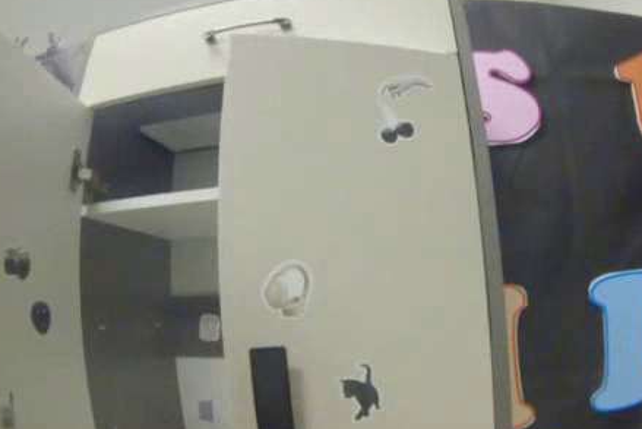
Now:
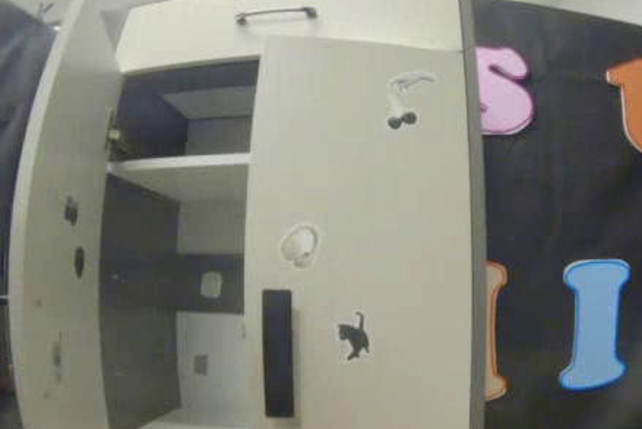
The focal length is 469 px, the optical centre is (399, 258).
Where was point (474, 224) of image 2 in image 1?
[485, 241]
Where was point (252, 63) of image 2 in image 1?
[220, 83]
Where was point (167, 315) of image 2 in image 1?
[165, 362]
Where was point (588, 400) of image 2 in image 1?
[623, 421]
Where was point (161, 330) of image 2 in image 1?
[160, 377]
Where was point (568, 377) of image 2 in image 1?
[600, 399]
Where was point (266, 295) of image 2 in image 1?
[255, 349]
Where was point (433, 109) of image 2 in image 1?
[431, 118]
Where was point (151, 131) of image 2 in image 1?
[129, 168]
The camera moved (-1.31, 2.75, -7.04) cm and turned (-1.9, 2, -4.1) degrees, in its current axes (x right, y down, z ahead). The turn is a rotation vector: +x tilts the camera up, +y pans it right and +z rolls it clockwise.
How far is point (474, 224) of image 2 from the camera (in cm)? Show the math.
In image 1: (485, 241)
Lens distortion: small
Corrected for the turn = (485, 241) rotated by (1.9, -2, 4.1) degrees = (470, 231)
Disparity in y = 231 - 224 = 7 px, too small to triangulate
Estimated depth ~ 55.2 cm
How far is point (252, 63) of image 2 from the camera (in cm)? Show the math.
In image 1: (220, 83)
Lens distortion: too large to triangulate
Estimated depth ~ 61.5 cm
